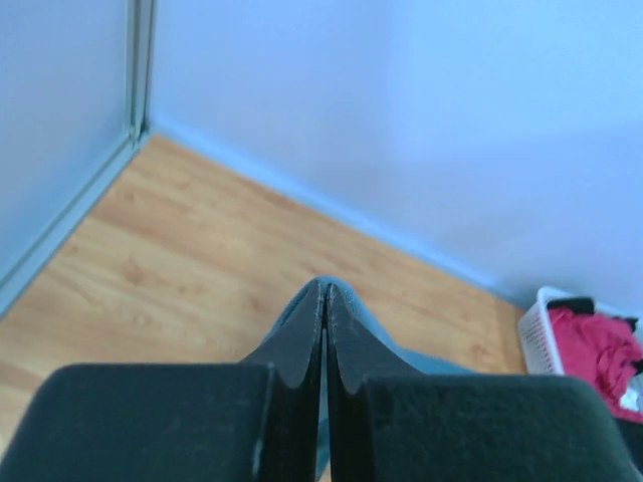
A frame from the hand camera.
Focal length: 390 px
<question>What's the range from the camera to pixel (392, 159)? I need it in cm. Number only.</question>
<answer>68.7</answer>
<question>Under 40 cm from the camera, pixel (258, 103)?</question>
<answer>no</answer>
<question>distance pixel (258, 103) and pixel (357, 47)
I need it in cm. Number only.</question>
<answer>19.5</answer>
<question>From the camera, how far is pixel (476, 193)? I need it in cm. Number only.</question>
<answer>70.3</answer>
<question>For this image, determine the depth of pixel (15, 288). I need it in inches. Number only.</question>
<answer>20.1</answer>
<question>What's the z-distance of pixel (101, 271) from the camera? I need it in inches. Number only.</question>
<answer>22.0</answer>
